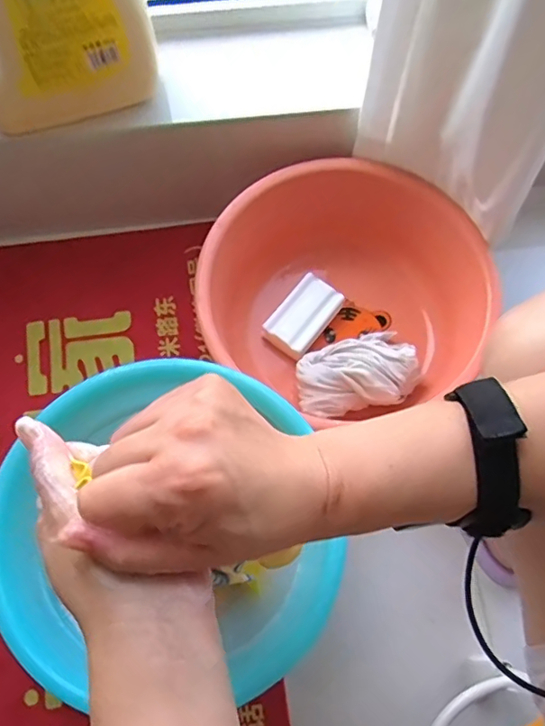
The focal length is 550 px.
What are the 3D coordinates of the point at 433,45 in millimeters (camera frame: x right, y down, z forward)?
(156, -300, 574)

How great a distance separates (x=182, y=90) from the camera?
78.6 cm

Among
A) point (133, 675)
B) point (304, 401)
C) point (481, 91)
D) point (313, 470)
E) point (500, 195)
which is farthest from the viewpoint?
point (304, 401)

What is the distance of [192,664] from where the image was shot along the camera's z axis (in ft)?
0.732

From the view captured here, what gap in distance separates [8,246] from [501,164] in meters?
0.698

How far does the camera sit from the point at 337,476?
259 millimetres

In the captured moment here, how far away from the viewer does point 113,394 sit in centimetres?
62.3

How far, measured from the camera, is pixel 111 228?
0.931 m

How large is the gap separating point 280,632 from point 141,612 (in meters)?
0.424

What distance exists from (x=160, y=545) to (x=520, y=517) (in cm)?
18.1

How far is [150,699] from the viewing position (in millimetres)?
208

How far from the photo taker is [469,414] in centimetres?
26.6

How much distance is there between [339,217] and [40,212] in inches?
18.32

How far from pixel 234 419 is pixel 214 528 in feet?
0.162

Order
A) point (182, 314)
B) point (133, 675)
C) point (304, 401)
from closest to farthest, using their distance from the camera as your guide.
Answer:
1. point (133, 675)
2. point (304, 401)
3. point (182, 314)

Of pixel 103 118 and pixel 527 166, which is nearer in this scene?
pixel 527 166

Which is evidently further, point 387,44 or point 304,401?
point 304,401

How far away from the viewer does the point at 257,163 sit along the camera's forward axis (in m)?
0.869

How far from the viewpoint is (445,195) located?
0.743 meters

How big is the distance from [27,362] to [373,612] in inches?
23.24

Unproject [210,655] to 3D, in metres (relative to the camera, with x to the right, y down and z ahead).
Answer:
(-0.028, 0.132, 0.230)

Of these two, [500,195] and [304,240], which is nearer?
[500,195]

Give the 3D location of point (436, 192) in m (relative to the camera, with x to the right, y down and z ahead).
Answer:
(0.214, -0.216, 0.746)
